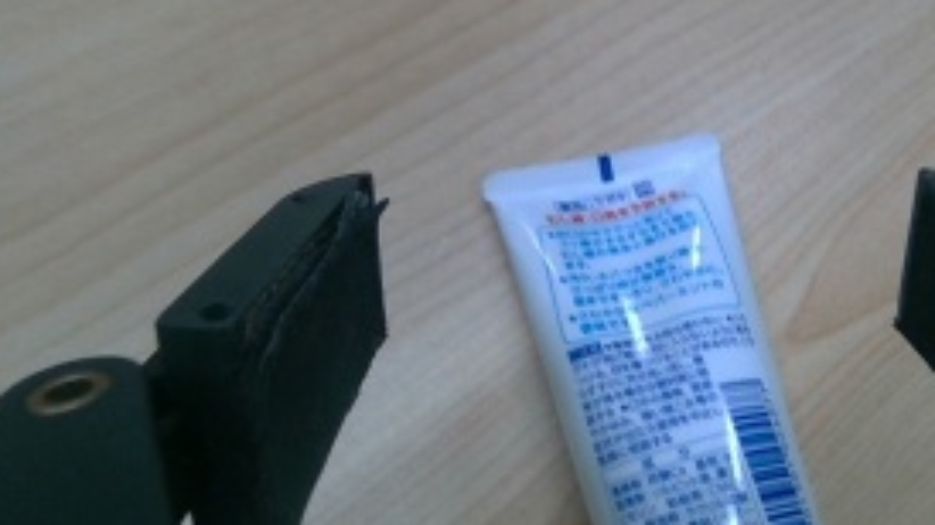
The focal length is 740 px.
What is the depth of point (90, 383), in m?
0.06
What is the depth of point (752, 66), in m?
0.21
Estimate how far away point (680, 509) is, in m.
0.14
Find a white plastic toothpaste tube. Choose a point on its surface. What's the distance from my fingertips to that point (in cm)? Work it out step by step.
Where the fingertips would meet: at (629, 223), depth ≈ 11.4 cm
White plastic toothpaste tube: at (619, 223), depth ≈ 18.2 cm
Forward = object depth − fingertip depth = 18.2 − 11.4 = 6.8 cm
Right of the fingertips ≈ 0.3 cm
Down from the fingertips ≈ 0.5 cm
Total distance = √(forward² + right² + down²) = √(6.8² + 0.3² + 0.5²) = 6.8 cm
